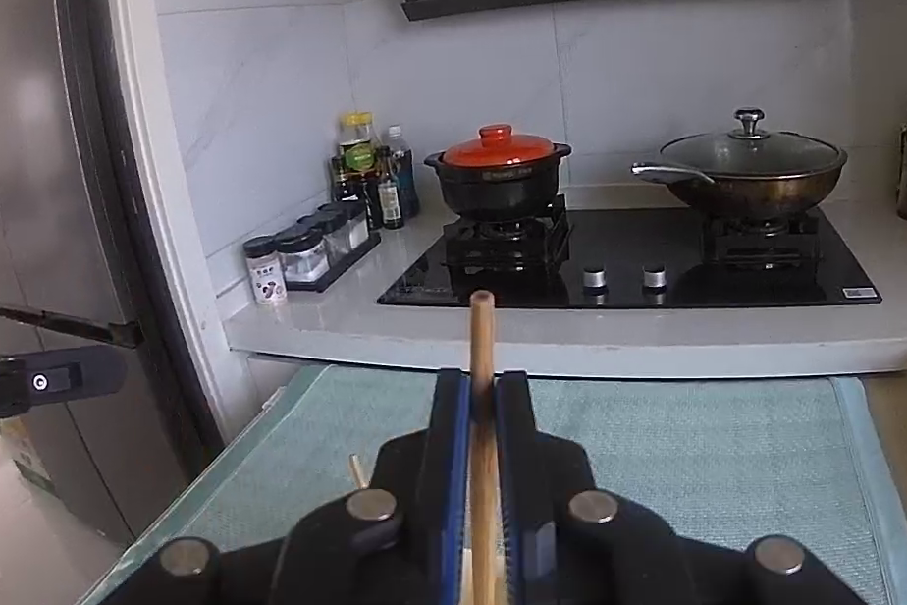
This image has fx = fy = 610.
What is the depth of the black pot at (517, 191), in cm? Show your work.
True size: about 19.9 cm
Opposite edges: (441, 189), (557, 180)
Size in pixels = sqrt((557 - 441)^2 + (189 - 180)^2) = 116 px
Depth = focal length * true size / size in pixels = 610 * 19.9 / 116 = 104.6 cm
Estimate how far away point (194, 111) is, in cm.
87.9
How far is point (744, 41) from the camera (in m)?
1.092
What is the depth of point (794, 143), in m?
0.870
